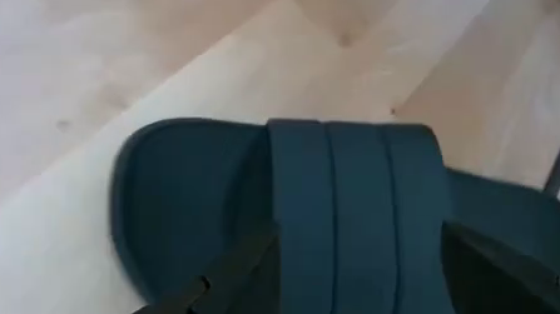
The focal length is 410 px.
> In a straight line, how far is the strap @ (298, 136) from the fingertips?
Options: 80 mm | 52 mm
52 mm
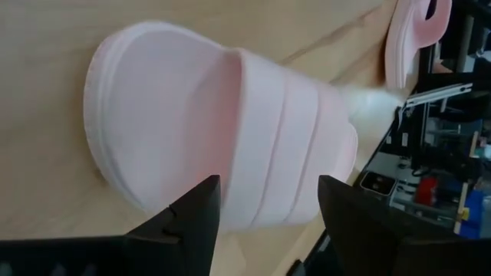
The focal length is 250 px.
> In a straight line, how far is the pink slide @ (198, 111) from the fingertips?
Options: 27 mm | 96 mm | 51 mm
51 mm
